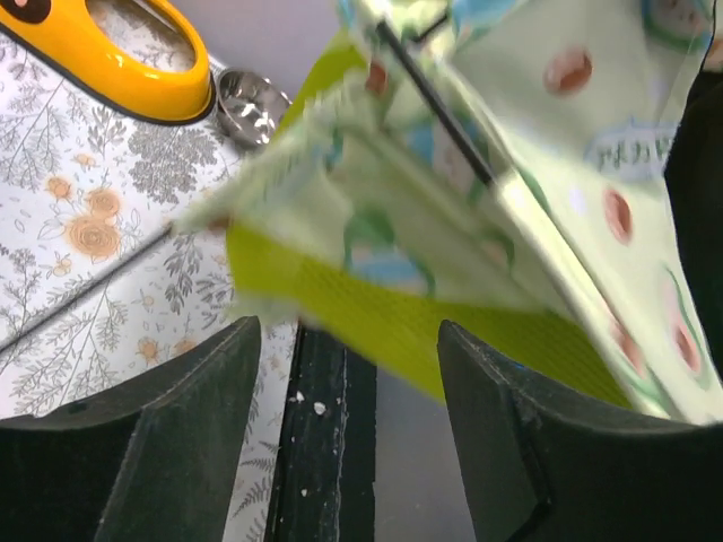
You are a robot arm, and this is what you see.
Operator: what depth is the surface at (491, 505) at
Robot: 0.093 metres
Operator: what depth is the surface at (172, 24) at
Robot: 0.587 metres
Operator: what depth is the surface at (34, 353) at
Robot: 0.340 metres
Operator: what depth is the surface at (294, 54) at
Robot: 0.687 metres
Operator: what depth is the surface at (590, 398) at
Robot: 0.082 metres
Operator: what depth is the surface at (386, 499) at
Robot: 0.507 metres
